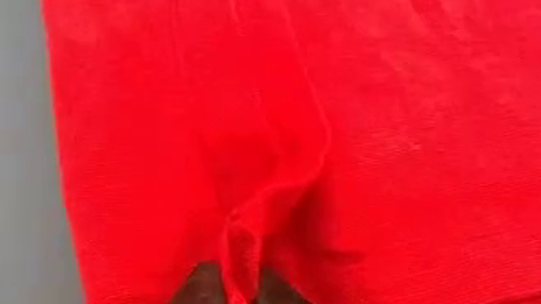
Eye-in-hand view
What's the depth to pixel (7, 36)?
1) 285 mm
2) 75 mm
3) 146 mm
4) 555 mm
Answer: 3) 146 mm
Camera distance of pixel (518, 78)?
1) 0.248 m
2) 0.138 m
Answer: 2) 0.138 m
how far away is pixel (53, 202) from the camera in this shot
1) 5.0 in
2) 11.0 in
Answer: 1) 5.0 in
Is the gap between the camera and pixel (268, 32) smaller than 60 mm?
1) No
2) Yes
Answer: 1) No
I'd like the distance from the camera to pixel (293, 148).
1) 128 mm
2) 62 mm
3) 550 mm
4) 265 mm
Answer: 1) 128 mm
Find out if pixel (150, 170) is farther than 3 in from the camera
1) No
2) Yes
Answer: 2) Yes
